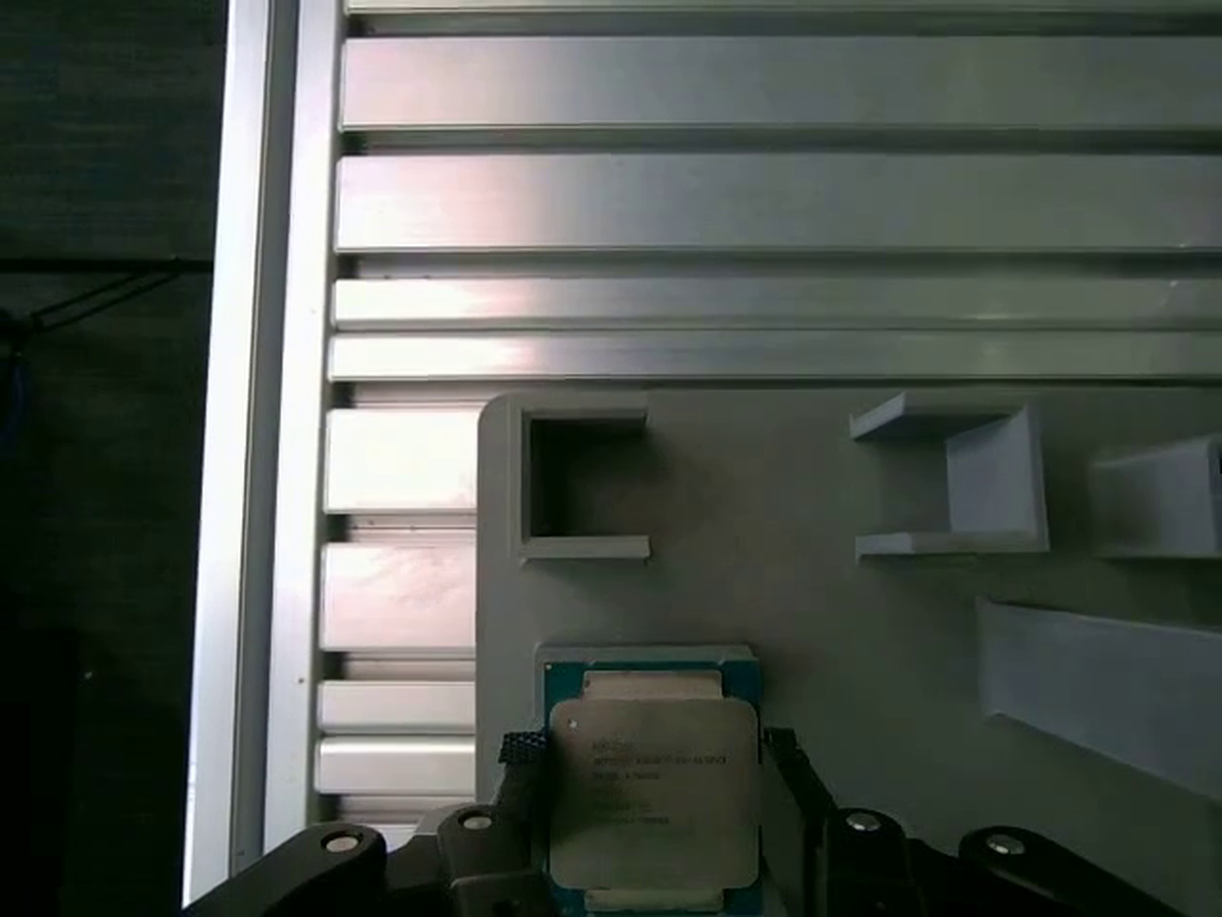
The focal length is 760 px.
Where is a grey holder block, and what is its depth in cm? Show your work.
Location: (995, 463)
Endpoints: (946, 404), (951, 553)
Span in pixels = √((951 - 946)² + (553 - 404)²) = 149 px
True span ≈ 3.5 cm
Distance = focal length × true span / span in pixels = 760 × 3.5 / 149 = 17.9 cm
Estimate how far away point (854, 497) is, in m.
0.217
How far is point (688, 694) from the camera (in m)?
0.160
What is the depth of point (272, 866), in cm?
9.9
